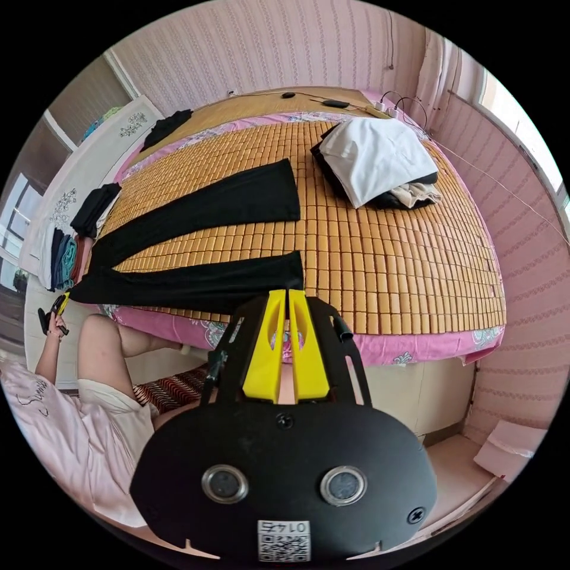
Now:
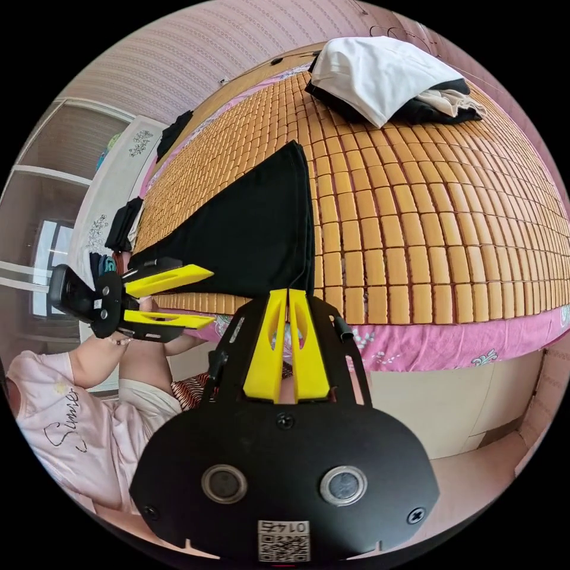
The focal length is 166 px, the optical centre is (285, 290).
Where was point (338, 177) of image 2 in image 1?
[320, 239]
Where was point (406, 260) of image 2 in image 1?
[353, 298]
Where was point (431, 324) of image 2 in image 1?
[365, 334]
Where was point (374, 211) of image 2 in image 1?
[339, 266]
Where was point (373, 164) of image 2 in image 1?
[344, 235]
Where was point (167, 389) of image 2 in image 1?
[129, 392]
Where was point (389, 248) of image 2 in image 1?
[345, 290]
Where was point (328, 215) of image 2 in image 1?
[311, 263]
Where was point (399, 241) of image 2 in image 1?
[352, 287]
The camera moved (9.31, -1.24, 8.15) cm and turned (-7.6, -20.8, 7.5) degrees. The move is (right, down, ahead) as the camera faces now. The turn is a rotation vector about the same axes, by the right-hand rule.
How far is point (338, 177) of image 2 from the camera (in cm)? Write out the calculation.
Match in image 1: (320, 239)
Lens distortion: too large to triangulate
Depth ~ 18.2 cm
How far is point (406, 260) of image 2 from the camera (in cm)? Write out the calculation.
Match in image 1: (353, 298)
Lens distortion: too large to triangulate
Depth ~ 14.1 cm
